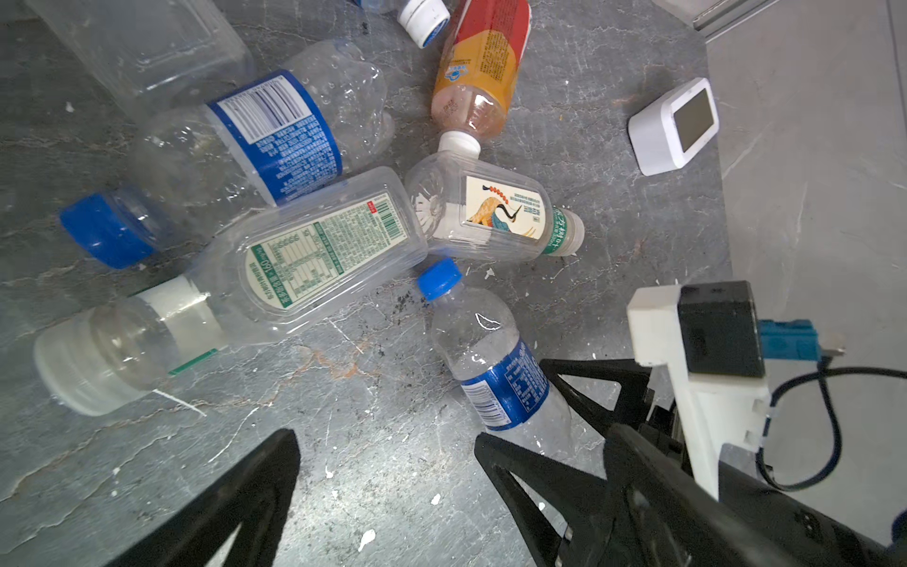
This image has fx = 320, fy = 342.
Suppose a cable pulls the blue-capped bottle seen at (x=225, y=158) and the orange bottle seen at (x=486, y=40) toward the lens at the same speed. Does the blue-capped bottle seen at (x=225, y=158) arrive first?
yes

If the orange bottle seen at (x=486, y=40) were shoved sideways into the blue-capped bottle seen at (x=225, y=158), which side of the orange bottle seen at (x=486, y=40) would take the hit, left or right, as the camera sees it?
left

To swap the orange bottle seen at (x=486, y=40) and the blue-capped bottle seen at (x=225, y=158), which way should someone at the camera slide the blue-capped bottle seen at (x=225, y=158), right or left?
right

